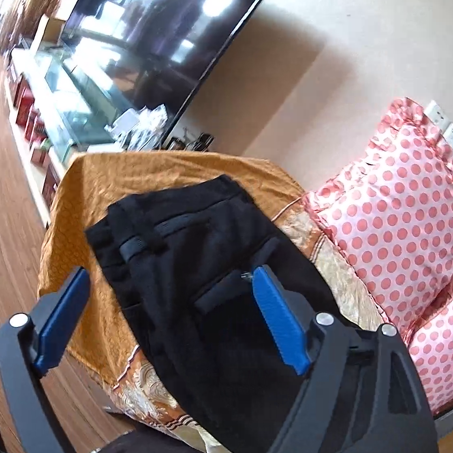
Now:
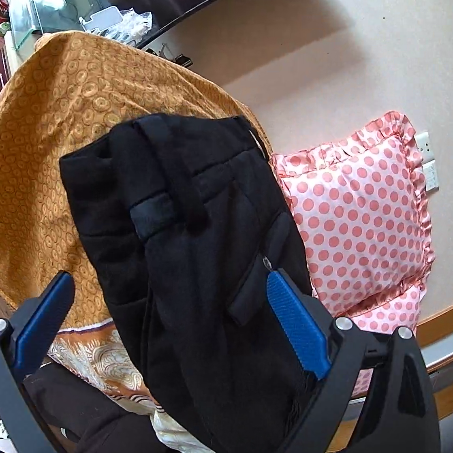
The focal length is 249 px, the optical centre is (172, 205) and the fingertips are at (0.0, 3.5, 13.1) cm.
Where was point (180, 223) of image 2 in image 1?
[148, 251]
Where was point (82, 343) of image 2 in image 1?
[134, 372]
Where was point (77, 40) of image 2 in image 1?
[88, 160]
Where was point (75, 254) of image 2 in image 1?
[113, 296]
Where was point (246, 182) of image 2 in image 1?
[221, 222]
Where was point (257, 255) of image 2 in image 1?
[233, 271]
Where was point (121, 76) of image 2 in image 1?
[121, 175]
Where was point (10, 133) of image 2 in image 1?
[65, 226]
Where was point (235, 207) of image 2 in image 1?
[206, 239]
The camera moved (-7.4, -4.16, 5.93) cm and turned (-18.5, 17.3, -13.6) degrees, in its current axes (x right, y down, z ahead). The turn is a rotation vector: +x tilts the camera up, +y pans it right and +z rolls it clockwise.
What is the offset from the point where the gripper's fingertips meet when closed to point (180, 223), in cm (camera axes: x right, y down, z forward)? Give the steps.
Match in image 1: (148, 251)
Lens distortion: small
Without the rotation = (148, 251) rotated by (18.5, -17.3, 13.6) degrees = (66, 153)
Shift in x = 66 - 180 = -114 px
Pixels from centre = 66 - 172 = -106 px
Depth = (focal length × move right - pixels from centre × move ahead) / shift = (249 × (-7.4) - (-106) × 5.93) / (-114) = (-1842.6 - (-628.58)) / (-114) = -1214.02 / (-114) = 10.6 cm
Right of the camera = (x - centre x) × depth / focal length = (180 - 172) × 10.6 / 249 = 0.3 cm
Down from the camera = (y - centre y) × depth / focal length = (223 - 205) × 10.6 / 249 = 0.8 cm
Offset = (right, down, depth) - fingertips = (0.3, 0.8, 10.6) - (0.0, 3.5, 13.1) = (0.3, -2.7, -2.5) cm
Between the fingers? no
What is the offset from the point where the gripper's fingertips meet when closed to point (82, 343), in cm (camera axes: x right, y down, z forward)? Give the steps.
Match in image 1: (134, 372)
Lens distortion: too large to triangulate
Depth by eye ≈ 19.1 cm
Right of the camera ≈ -8.2 cm
Down from the camera ≈ 12.6 cm
Offset = (right, down, depth) - fingertips = (-8.2, 12.6, 19.1) - (0.0, 3.5, 13.1) = (-8.2, 9.1, 6.0) cm
Between the fingers? no
